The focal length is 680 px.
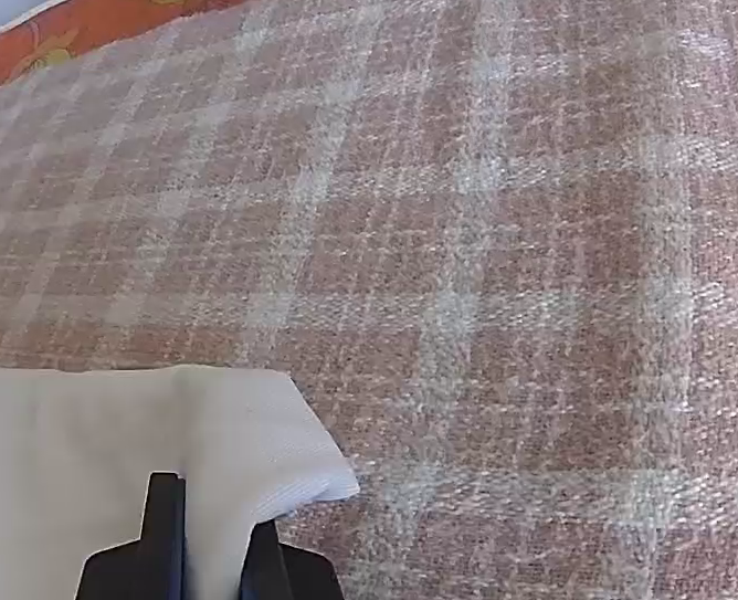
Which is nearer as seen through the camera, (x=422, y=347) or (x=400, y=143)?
(x=422, y=347)

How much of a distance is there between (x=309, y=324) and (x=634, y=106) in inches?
3.88

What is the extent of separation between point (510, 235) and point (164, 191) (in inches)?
4.59

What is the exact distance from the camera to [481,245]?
6.19 inches

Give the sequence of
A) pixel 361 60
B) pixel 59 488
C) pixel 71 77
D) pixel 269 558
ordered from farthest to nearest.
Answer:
1. pixel 71 77
2. pixel 361 60
3. pixel 59 488
4. pixel 269 558

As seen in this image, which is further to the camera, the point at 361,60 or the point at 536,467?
the point at 361,60

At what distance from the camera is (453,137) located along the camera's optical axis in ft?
0.584

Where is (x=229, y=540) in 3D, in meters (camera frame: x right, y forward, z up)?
(-0.019, 0.095, -0.035)

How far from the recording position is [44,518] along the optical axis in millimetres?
138

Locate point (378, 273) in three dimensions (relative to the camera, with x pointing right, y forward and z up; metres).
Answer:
(0.002, 0.164, 0.006)

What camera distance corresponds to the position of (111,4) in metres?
0.334

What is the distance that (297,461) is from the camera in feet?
0.363

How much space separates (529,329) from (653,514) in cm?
4.6

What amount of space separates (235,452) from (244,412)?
12 millimetres

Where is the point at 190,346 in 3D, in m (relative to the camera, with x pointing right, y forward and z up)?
(-0.046, 0.173, -0.012)

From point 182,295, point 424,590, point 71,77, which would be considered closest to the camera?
point 424,590

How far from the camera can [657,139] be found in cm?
15.2

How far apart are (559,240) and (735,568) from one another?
79 mm

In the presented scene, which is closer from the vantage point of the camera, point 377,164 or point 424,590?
point 424,590

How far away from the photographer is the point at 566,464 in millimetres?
124

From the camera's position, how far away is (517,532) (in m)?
0.120

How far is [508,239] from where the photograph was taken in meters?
0.155

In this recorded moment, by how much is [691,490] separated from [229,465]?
83 mm
